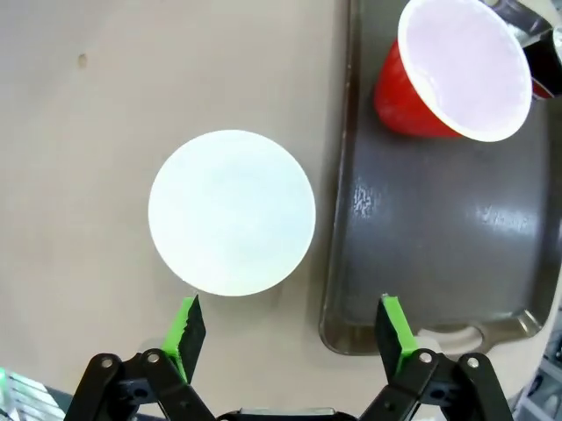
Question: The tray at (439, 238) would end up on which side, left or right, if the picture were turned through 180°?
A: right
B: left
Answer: B

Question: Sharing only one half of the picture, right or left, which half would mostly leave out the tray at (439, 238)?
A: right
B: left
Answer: B

